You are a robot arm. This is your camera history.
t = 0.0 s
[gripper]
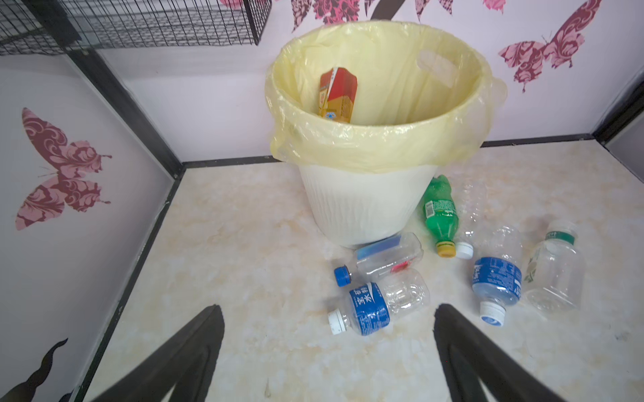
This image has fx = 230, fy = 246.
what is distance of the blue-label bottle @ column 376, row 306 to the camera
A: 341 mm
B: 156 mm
A
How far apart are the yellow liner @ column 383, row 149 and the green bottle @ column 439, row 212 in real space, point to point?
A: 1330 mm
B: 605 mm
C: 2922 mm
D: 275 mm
D
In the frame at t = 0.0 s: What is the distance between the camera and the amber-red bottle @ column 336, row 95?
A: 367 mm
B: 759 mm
A
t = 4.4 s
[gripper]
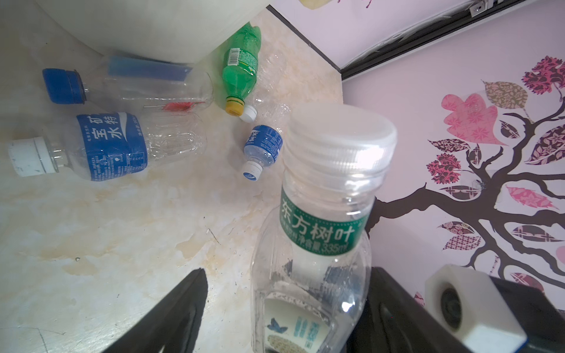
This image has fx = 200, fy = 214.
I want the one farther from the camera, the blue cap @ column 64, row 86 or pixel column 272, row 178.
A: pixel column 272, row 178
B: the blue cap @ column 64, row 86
A
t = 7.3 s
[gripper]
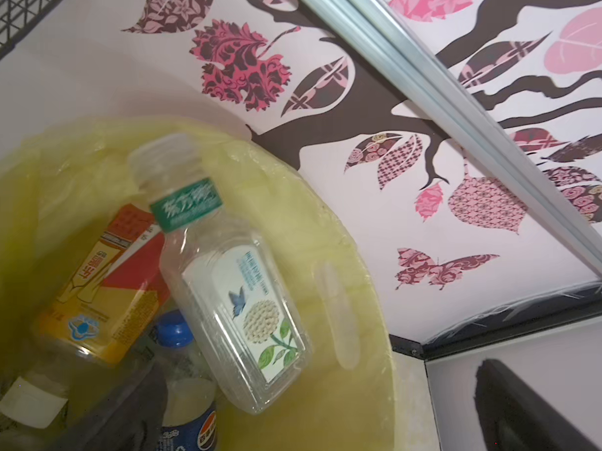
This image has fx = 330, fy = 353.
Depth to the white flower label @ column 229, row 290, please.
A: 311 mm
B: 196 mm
B
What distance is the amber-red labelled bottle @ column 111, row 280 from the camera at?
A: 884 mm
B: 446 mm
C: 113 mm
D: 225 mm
D
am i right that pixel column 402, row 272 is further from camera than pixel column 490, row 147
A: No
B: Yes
B
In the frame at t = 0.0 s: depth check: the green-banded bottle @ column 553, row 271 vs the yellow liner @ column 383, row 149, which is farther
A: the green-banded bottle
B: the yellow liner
A
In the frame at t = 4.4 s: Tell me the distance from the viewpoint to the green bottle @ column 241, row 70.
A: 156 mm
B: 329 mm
B
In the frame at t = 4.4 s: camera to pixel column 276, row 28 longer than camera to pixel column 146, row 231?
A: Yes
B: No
A
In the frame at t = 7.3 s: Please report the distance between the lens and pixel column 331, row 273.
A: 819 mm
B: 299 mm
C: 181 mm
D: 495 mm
B
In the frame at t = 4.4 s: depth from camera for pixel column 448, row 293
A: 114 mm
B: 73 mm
A
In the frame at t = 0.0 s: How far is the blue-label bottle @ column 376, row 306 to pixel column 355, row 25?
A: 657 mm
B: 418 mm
B
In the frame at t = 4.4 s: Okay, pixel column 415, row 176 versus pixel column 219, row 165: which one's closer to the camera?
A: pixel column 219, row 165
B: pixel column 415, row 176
A
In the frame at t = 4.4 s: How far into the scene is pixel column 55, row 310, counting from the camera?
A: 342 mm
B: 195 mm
B
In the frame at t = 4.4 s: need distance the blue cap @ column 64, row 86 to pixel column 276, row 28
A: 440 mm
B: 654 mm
A
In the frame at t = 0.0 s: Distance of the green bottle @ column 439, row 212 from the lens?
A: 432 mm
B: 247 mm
A
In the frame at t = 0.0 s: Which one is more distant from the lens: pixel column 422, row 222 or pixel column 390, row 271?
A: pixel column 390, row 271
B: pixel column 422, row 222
B
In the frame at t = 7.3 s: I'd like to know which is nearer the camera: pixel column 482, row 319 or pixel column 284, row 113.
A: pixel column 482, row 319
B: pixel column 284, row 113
B
